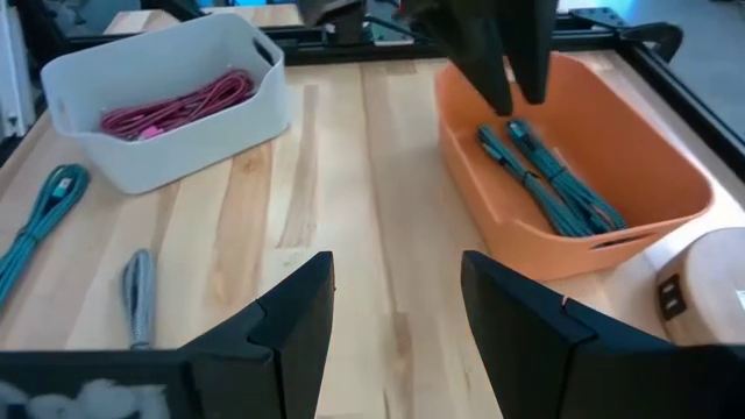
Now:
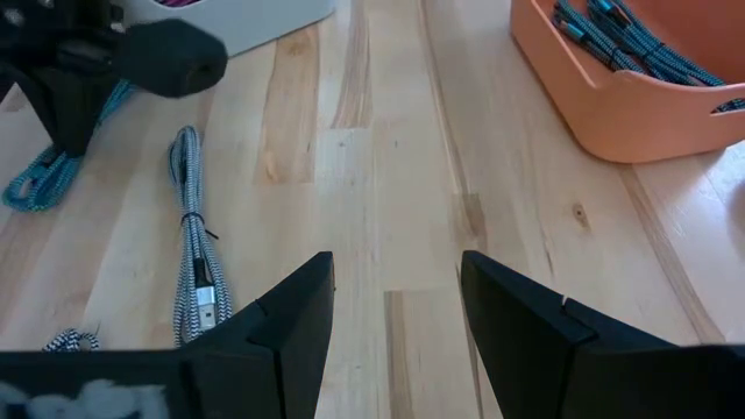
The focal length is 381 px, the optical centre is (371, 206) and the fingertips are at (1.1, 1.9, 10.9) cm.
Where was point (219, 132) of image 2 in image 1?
[173, 252]
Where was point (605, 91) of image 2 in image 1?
[506, 229]
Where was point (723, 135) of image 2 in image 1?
[610, 259]
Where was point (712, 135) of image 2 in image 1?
[600, 260]
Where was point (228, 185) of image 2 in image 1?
[178, 308]
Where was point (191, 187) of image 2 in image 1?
[141, 316]
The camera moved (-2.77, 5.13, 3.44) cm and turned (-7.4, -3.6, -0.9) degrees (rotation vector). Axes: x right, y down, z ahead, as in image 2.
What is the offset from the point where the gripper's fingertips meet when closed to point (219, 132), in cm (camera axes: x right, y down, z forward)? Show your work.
Same point in image 1: (173, 252)
Lens distortion: small
Without the rotation = (173, 252) rotated by (7.4, 3.6, 0.9) degrees = (203, 199)
Disparity in y = 199 - 132 = 67 px
Pixels from centre = 199 - 206 = -7 px
Depth = (focal length · move down - pixels from centre · move ahead) / disparity = (381 · 5.13 - (-7) · 3.44) / 67 = (1954.53 - (-24.08)) / 67 = 1978.61 / 67 = 29.5 cm
Right of the camera = (x - centre x) · depth / focal length = (219 - 371) · 29.5 / 381 = -11.8 cm
Down from the camera = (y - centre y) · depth / focal length = (132 - 206) · 29.5 / 381 = -5.7 cm
Offset = (right, down, depth) - fingertips = (-11.8, -5.7, 29.5) - (1.1, 1.9, 10.9) = (-12.9, -7.6, 18.6) cm
Between the fingers? no
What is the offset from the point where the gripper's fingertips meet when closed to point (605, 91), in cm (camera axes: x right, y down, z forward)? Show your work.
Same point in image 1: (506, 229)
Lens distortion: small
Without the rotation = (506, 229) rotated by (7.4, 3.6, 0.9) degrees = (534, 182)
Disparity in y = 182 - 91 = 91 px
Pixels from centre = 182 - 206 = -24 px
Depth = (focal length · move down - pixels from centre · move ahead) / disparity = (381 · 5.13 - (-24) · 3.44) / 91 = (1954.53 - (-82.56)) / 91 = 2037.09 / 91 = 22.4 cm
Right of the camera ≈ 14.0 cm
Down from the camera ≈ -6.8 cm
Offset = (right, down, depth) - fingertips = (14.0, -6.8, 22.4) - (1.1, 1.9, 10.9) = (12.9, -8.7, 11.5) cm
Between the fingers? no
